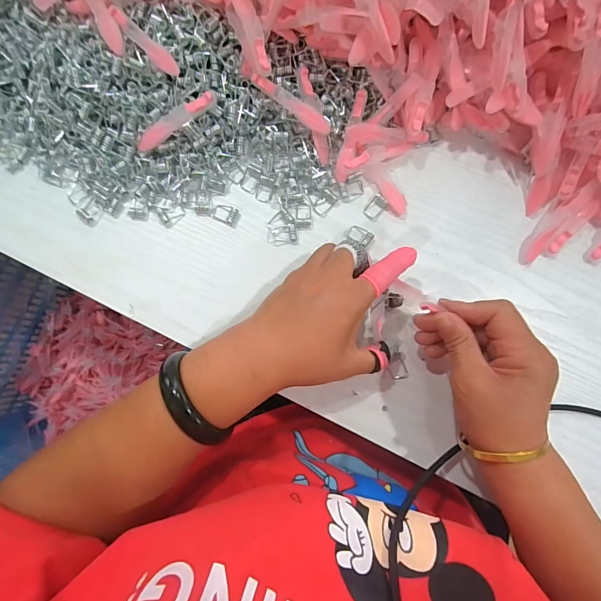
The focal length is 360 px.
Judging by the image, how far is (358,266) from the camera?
0.895 ft

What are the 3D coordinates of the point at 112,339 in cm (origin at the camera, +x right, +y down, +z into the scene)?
(-46.2, 9.5, 88.4)

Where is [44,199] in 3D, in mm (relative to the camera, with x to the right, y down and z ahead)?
(-230, -91, 325)

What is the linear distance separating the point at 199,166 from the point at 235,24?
0.374 feet

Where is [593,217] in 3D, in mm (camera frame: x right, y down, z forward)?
(261, -74, 321)

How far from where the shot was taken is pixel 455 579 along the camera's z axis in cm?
20.5

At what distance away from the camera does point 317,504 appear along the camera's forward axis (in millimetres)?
223

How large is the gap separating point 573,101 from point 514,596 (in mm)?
350

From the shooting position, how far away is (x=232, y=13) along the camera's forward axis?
0.29 m

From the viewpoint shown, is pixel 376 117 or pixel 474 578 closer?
pixel 474 578

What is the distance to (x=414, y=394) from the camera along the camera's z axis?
0.30m

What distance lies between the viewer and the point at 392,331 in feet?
1.02

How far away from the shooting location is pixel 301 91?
0.31 metres

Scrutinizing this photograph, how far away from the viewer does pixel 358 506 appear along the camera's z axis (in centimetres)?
23.2

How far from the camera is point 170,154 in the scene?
12.53 inches

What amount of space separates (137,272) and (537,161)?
0.36m

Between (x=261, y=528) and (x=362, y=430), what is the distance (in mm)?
125

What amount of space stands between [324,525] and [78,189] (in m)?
0.34

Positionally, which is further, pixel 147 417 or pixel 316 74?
pixel 316 74

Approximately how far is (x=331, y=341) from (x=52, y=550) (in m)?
0.19
